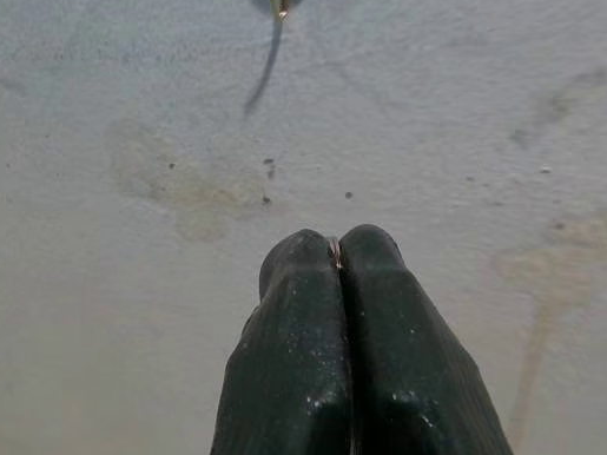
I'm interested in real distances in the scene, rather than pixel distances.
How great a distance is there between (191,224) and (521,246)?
23.0 cm

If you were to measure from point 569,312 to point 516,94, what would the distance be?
0.476 ft

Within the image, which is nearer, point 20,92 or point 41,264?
point 20,92

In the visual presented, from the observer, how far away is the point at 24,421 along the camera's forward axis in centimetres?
52.3

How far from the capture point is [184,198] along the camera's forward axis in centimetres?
35.5

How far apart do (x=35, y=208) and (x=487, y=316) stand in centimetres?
36.5

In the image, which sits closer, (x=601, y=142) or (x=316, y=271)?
(x=316, y=271)

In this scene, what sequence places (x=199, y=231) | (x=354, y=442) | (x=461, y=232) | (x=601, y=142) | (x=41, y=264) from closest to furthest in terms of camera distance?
(x=354, y=442), (x=601, y=142), (x=461, y=232), (x=199, y=231), (x=41, y=264)

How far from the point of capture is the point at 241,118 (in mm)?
318

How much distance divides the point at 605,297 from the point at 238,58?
27.3 cm

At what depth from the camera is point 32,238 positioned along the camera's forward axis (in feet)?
1.344

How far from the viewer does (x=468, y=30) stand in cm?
26.1

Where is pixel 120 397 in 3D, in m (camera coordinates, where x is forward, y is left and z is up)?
(0.463, 0.180, -0.167)

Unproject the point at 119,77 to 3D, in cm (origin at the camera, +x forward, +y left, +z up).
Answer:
(32.8, 12.8, 10.5)

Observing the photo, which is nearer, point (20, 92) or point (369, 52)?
point (369, 52)

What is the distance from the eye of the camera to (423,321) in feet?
0.226

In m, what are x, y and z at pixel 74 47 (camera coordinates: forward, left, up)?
(0.327, 0.160, 0.126)

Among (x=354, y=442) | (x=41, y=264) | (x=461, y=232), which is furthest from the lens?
(x=41, y=264)

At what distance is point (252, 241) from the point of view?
0.354m

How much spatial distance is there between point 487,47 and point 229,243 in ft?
0.706

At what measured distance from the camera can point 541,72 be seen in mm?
260

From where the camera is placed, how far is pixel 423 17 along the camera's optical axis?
0.865 feet

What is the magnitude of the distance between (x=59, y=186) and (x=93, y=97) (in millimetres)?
87
